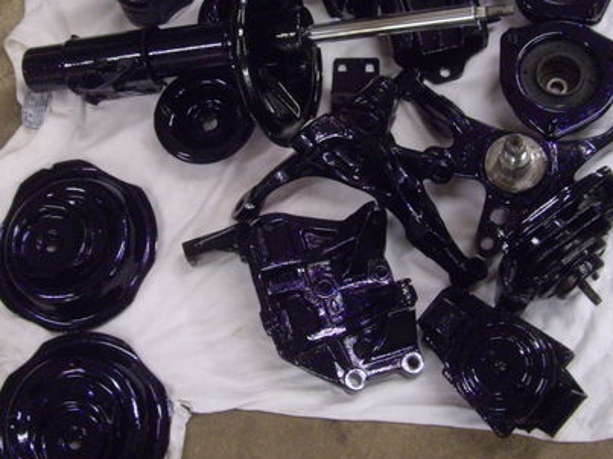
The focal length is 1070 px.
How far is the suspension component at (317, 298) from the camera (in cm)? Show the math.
Endpoints: (184, 244), (423, 368)
Physical size ≈ 27.3 cm
Size in pixels = √((423 − 184)² + (368 − 244)²) = 269 px
Distance from the camera = focal length × physical size / size in pixels = 1070 × 27.3 / 269 = 108.6 cm
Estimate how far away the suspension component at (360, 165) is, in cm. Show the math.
Endpoints: (234, 211), (485, 274)
Physical size ≈ 26.6 cm
Size in pixels = √((485 − 234)² + (274 − 211)²) = 259 px
Distance from the camera = focal length × physical size / size in pixels = 1070 × 26.6 / 259 = 109.9 cm
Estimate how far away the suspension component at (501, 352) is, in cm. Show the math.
Endpoints: (430, 303), (567, 421)
Physical size ≈ 18.5 cm
Size in pixels = √((567 − 430)² + (421 − 303)²) = 181 px
Distance from the camera = focal length × physical size / size in pixels = 1070 × 18.5 / 181 = 109.4 cm
